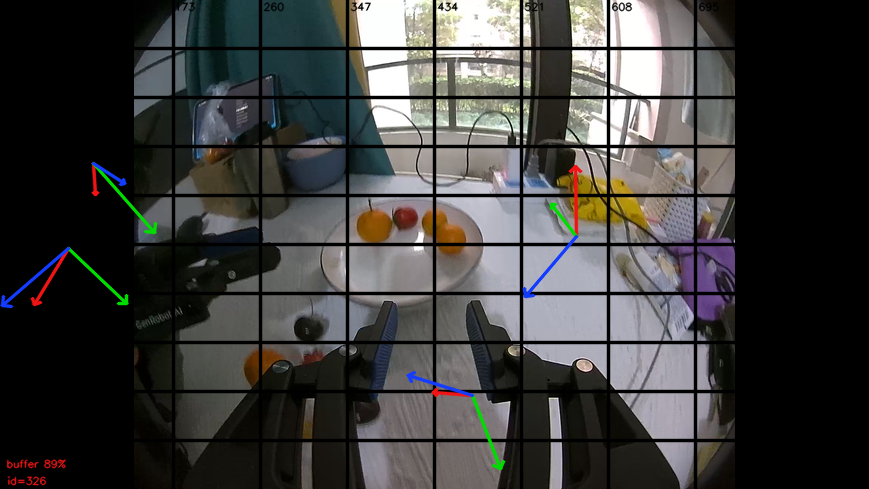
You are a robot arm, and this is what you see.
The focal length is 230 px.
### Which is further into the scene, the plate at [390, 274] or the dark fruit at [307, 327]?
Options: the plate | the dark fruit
the plate

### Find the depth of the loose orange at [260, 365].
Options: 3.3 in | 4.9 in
4.9 in

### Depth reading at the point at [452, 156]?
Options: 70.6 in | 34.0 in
70.6 in

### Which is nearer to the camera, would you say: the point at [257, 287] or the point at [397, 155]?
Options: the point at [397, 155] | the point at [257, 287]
the point at [257, 287]

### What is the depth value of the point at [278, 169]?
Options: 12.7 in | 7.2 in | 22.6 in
12.7 in

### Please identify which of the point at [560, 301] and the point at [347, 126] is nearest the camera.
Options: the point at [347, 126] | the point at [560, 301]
the point at [560, 301]

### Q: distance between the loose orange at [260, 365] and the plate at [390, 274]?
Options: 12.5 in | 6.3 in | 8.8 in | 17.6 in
6.3 in

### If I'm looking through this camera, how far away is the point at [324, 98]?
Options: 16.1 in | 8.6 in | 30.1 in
16.1 in

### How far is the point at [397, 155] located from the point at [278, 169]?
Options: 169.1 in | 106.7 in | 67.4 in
67.4 in

